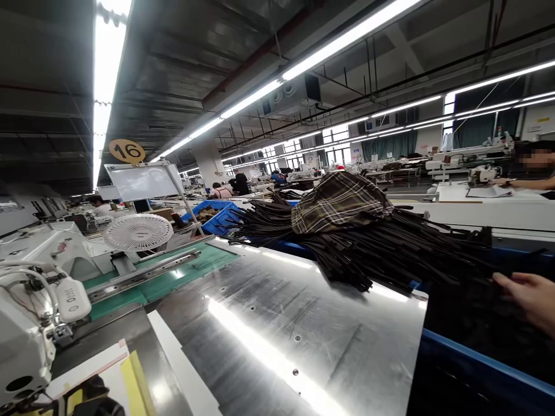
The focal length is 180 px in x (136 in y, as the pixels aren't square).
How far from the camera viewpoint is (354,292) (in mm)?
415

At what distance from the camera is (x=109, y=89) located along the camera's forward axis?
159.7 cm

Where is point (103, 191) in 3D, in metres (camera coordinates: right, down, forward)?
(-2.328, -0.287, 2.425)

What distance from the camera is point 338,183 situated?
764mm

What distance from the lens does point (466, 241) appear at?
0.67 metres

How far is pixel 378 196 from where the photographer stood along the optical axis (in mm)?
639

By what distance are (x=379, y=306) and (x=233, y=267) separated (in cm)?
41.5

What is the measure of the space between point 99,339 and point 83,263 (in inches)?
18.01

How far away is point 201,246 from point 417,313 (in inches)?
31.11

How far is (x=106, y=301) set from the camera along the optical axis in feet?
1.67

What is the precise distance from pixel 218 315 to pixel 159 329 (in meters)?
0.12

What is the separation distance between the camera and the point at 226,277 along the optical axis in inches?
21.12

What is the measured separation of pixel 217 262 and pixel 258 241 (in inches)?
9.60

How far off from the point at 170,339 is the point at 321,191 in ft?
2.38

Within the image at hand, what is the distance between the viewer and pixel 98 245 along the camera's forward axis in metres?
0.78

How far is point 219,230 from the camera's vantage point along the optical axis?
1388mm

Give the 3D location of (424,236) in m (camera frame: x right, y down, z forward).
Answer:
(0.463, 0.121, 0.587)

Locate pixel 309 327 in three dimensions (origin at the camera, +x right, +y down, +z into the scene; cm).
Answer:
(5.7, 29.1, 33.4)
